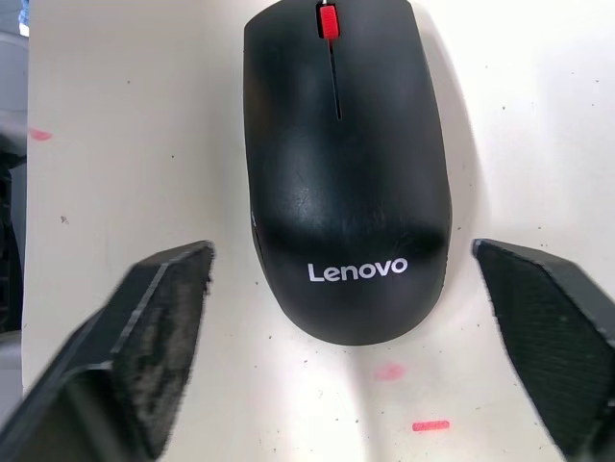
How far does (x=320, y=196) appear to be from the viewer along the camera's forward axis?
0.348 feet

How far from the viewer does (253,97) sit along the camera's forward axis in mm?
129

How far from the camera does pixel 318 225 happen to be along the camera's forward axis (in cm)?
10.5

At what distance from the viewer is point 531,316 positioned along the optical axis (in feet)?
0.247

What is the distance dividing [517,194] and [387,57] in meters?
0.066

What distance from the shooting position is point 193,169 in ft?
0.481

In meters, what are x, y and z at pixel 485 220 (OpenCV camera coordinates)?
(0.062, -0.002, 0.132)

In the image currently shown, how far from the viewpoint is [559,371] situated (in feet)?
0.225

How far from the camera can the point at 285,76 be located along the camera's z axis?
0.120m

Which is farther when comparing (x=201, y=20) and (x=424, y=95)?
(x=201, y=20)

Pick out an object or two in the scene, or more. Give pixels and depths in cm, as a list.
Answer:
- red scroll wheel (329, 18): 12.0 cm
- mouse cover (347, 183): 10.6 cm

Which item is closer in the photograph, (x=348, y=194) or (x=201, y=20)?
(x=348, y=194)

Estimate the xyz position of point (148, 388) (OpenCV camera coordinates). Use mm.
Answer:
(-26, 26, 61)

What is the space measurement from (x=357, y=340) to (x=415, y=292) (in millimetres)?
22

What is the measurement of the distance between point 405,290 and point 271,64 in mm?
84

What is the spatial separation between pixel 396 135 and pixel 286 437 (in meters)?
0.105

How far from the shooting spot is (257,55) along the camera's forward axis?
130 mm
